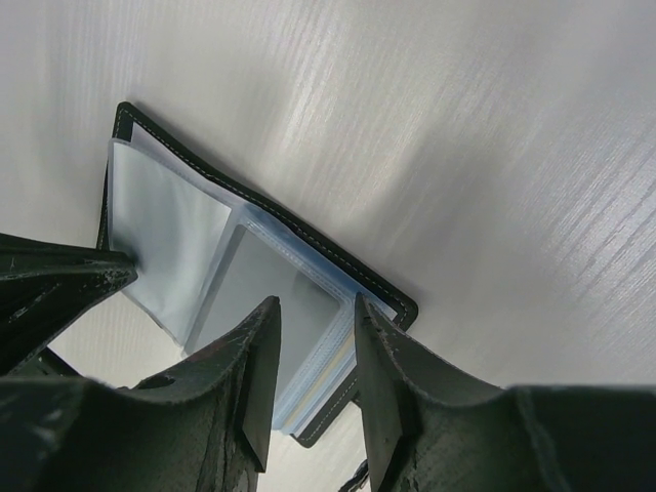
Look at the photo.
* **the card holder at pixel (215, 246) lateral offset (inches; use signs: + is right):** -1.8
* **the card holder at pixel (215, 246) depth from viewpoint (inches):** 6.9
